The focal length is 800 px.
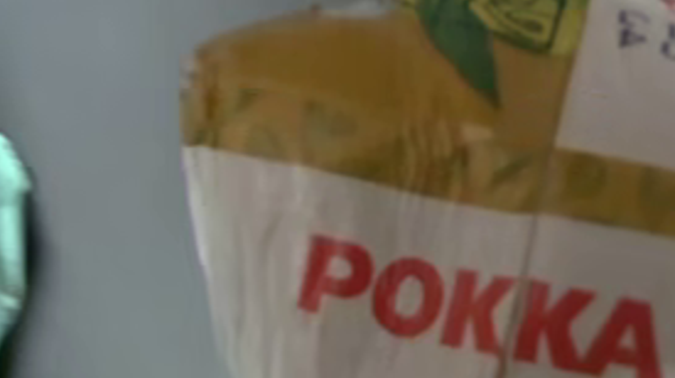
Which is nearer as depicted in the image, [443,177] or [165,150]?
[443,177]

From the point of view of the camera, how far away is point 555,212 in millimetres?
56

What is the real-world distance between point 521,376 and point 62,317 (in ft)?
0.296

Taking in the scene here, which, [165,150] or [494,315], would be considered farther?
[165,150]

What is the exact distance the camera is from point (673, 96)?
2.35 inches

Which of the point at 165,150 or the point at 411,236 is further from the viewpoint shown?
the point at 165,150

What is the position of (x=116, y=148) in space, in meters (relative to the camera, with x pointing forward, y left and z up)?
(0.116, 0.030, 0.005)

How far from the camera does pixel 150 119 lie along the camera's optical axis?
11.3 centimetres

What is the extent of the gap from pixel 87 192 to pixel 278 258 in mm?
64

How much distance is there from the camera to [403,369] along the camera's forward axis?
58mm

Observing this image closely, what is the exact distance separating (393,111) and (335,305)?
0.015 metres

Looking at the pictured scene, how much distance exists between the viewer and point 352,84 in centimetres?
6.3

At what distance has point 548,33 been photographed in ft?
0.207

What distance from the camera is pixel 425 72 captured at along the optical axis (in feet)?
0.204

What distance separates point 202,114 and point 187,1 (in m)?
0.042

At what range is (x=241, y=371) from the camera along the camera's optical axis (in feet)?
0.215

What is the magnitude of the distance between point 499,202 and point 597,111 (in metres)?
0.010

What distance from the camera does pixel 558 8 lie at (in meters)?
0.065

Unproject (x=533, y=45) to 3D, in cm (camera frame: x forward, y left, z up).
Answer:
(6.2, -1.6, 1.1)

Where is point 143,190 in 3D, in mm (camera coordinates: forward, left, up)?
(116, 26, 0)
